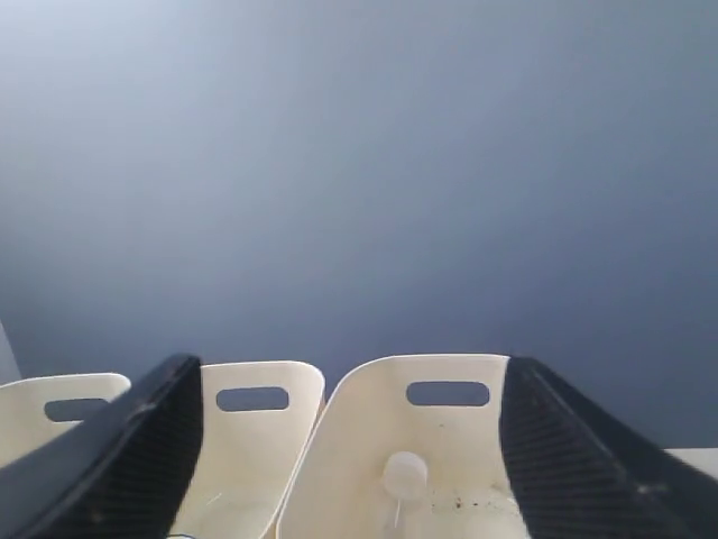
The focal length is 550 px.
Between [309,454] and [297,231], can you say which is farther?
[297,231]

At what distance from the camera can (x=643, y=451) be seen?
82mm

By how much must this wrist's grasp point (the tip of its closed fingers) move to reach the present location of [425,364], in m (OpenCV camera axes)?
(0.063, 0.076, 0.389)

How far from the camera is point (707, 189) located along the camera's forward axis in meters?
0.761

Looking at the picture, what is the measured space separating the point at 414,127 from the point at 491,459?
47.1cm

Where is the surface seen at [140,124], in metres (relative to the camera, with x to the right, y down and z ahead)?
(-0.341, -0.193, 0.877)

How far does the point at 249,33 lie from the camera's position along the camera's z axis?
31.59 inches

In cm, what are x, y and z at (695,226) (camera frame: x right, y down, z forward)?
(47.1, -2.8, 77.9)

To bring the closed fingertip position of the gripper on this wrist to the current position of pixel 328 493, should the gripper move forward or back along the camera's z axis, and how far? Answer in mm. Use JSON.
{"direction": "forward", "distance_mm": 295}

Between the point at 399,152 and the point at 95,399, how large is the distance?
0.508 metres

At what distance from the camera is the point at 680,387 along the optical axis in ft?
2.811

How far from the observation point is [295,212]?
0.879 meters

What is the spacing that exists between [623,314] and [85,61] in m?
0.903

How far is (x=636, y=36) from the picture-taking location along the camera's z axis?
71.8 centimetres

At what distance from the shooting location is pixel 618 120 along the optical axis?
754 mm

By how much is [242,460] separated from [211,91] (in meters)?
0.538

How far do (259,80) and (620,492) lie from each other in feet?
2.683

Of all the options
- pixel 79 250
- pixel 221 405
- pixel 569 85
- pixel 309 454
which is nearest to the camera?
pixel 309 454

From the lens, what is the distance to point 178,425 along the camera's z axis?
0.341ft

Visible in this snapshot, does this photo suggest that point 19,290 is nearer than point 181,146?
No

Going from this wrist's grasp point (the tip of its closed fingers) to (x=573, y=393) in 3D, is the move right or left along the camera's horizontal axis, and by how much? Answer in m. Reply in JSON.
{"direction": "right", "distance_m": 0.040}

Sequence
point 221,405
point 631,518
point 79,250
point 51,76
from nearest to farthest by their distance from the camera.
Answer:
point 631,518, point 221,405, point 51,76, point 79,250

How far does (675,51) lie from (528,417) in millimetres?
771

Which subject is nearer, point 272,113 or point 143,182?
point 272,113

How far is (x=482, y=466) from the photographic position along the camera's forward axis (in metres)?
0.522

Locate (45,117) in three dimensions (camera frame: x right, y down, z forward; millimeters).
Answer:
(-504, -209, 904)

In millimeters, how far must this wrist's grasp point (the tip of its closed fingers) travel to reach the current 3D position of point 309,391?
411
